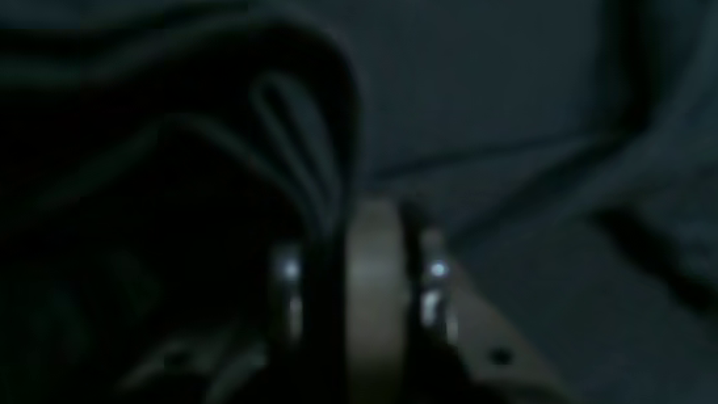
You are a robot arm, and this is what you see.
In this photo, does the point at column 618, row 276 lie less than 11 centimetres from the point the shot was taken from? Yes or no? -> No
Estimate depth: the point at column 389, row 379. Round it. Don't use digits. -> Nine centimetres
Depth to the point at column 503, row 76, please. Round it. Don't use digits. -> Seventeen centimetres
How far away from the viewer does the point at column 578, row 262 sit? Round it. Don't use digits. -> Eighteen centimetres
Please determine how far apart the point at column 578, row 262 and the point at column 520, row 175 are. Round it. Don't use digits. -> Three centimetres
